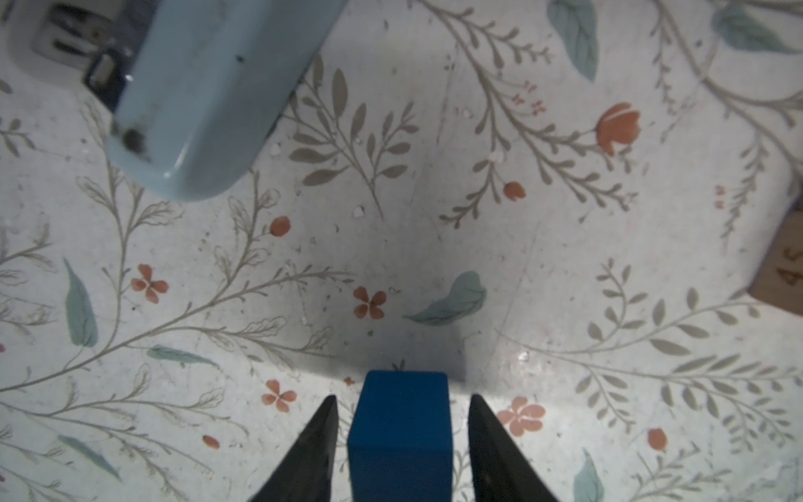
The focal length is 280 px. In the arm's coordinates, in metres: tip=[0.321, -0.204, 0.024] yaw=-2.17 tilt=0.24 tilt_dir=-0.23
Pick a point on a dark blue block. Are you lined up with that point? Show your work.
Dark blue block: pixel (400, 436)
Spot straight below the gripper: (399, 414)
Gap right in the image ≈ 0.001 m
Gap up in the image ≈ 0.006 m (measured parallel to the ground, though from here the point appears below the landing spot)
Image right, in the arm's axes = (cos(yaw), sin(yaw)) = (cos(-2.17), sin(-2.17)) = (-0.564, -0.826)
Image up, in the arm's axes = (-sin(yaw), cos(yaw)) = (0.826, -0.564)
Move = gap right · image right + gap up · image up = 0.001 · (-0.564, -0.826) + 0.006 · (0.826, -0.564) = (0.004, -0.004) m
Target = tip + move = (0.321, -0.204) + (0.004, -0.004) = (0.325, -0.208) m
Distance to move = √(0.004² + (-0.004)²) = 0.006 m
Lined up (within 0.02 m)? 0.006 < 0.02, so yes
